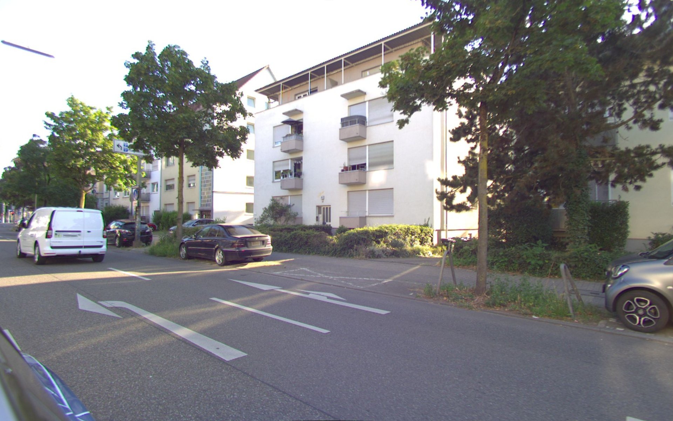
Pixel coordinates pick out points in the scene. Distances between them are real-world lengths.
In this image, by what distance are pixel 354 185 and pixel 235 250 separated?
1266 cm

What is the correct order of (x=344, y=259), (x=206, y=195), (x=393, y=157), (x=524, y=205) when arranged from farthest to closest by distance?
(x=206, y=195), (x=393, y=157), (x=344, y=259), (x=524, y=205)

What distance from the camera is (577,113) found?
9.61m

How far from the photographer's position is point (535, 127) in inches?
386

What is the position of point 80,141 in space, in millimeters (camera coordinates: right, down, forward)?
(-18017, -4709, 25144)

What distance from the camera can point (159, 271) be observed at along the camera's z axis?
9.97 metres

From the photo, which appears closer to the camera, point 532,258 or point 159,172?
point 532,258

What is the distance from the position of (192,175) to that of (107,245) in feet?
87.4

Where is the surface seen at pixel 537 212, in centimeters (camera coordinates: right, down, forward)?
(777, 10, 1318)

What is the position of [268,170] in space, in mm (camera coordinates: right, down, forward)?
(-5216, -3111, 28901)

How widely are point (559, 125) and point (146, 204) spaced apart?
4573 cm

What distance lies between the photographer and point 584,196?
34.3ft

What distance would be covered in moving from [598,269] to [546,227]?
512 centimetres

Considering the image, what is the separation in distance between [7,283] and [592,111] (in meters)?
15.6

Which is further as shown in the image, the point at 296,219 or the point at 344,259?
the point at 296,219

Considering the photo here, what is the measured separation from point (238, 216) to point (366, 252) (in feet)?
80.3

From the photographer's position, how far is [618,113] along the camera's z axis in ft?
38.0

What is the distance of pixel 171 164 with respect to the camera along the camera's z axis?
134 feet

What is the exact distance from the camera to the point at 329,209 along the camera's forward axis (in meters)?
24.5

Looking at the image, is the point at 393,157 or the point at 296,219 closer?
the point at 393,157

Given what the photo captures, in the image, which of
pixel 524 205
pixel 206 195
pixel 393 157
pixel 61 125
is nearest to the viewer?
pixel 524 205

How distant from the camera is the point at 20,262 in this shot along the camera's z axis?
37.1 ft

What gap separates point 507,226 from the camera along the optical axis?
14271mm
